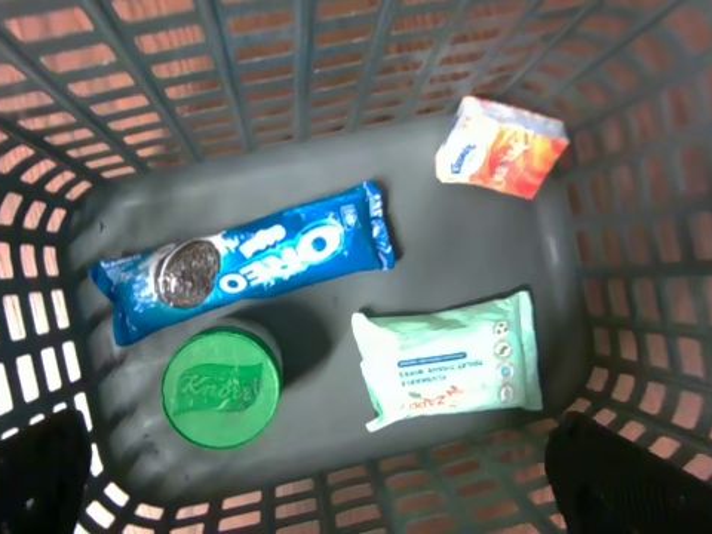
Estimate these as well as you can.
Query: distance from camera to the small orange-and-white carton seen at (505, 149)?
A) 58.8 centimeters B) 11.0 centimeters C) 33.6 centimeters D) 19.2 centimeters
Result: C)
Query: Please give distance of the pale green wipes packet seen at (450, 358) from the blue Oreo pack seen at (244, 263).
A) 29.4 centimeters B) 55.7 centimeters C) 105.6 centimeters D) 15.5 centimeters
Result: D)
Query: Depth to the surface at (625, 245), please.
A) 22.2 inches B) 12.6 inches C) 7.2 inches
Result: B)
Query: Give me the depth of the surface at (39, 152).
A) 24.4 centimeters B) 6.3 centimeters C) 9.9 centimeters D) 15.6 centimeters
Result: A)
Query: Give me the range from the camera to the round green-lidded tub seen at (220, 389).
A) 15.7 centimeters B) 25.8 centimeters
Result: B)
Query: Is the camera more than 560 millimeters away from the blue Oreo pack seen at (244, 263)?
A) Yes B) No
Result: B)
